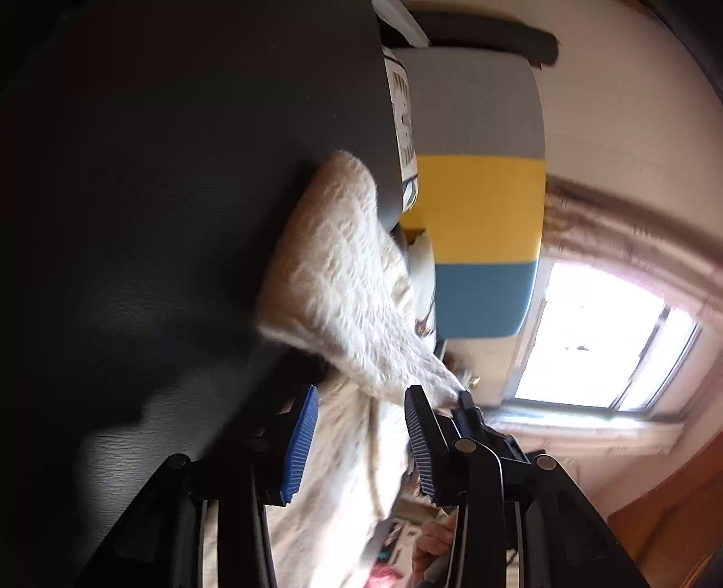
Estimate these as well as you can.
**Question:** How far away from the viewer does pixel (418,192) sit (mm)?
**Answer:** Estimated at 805 mm.

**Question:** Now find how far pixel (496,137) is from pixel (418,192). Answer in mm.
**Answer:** They're about 319 mm apart.

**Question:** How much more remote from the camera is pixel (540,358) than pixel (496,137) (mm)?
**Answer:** Estimated 793 mm.

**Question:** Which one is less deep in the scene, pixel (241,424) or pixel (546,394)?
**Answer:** Pixel (241,424) sits closer.

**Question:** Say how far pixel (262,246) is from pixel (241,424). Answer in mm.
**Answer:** approx 99 mm

